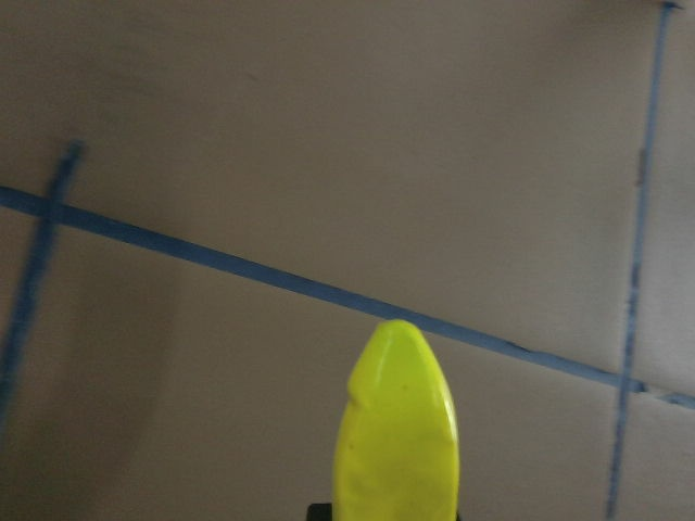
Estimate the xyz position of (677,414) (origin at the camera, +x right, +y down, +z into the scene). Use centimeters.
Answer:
(30.0, 13.8, 45.9)

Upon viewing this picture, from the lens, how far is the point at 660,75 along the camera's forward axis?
0.472 meters

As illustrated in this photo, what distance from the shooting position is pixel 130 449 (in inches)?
10.52

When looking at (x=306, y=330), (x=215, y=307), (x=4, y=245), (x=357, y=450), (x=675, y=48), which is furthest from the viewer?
(x=675, y=48)

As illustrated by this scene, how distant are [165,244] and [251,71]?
0.383 feet

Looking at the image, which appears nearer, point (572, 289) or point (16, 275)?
point (16, 275)

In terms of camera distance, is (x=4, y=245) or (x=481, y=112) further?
(x=481, y=112)

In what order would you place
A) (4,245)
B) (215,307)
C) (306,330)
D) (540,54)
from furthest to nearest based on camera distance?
(540,54)
(306,330)
(215,307)
(4,245)

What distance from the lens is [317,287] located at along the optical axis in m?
0.316

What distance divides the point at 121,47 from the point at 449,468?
0.268m

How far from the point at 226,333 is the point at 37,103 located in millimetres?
154

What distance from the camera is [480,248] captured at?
37.2 centimetres

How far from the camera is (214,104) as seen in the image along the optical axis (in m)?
0.294

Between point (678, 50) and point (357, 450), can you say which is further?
point (678, 50)

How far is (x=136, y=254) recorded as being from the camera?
0.273 m

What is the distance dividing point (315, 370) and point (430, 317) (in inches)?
3.58

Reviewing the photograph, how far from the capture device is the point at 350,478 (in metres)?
0.132

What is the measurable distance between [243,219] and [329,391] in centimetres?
11.9

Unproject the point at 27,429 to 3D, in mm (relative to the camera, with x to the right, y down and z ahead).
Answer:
(-158, 82, 248)

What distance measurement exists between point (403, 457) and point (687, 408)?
1.507 feet

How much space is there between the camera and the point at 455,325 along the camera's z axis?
35.9cm

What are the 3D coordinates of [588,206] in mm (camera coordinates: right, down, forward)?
(201, -47, 422)

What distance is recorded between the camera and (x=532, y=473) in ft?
1.255
